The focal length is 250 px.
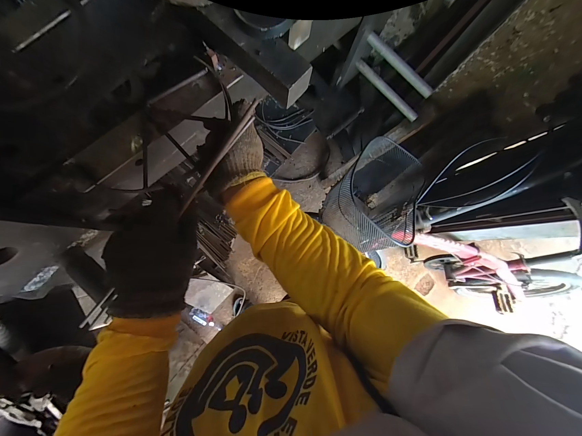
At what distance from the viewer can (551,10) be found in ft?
1.671

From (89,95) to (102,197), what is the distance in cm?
24.2

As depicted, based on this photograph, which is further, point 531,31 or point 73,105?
point 531,31

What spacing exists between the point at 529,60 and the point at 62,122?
3.466 ft

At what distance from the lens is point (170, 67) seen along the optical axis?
1.847ft

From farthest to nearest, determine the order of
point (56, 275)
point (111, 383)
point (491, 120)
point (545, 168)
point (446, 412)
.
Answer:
point (491, 120), point (545, 168), point (56, 275), point (111, 383), point (446, 412)

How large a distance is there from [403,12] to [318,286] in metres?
1.037

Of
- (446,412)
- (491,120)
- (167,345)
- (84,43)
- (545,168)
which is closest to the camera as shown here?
(446,412)

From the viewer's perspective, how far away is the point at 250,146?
1.013 feet

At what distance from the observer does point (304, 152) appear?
1.329 metres

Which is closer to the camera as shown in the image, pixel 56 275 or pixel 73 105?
pixel 56 275

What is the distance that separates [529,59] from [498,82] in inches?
3.01

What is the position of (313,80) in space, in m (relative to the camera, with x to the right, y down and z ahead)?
(0.088, -0.544, 0.967)

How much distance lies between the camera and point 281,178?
1354 millimetres

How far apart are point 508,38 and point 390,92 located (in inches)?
10.72

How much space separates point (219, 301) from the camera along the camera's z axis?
3.789ft

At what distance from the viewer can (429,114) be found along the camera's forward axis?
0.855m

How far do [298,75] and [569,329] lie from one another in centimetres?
231.9

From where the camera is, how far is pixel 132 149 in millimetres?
337

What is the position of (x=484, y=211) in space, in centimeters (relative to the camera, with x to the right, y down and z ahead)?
(50.8, -1.7, 64.5)

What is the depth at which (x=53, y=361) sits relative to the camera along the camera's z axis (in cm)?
41.5

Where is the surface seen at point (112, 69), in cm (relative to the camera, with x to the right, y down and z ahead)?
(-36.9, -30.6, 50.7)

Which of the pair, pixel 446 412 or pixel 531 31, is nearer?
pixel 446 412
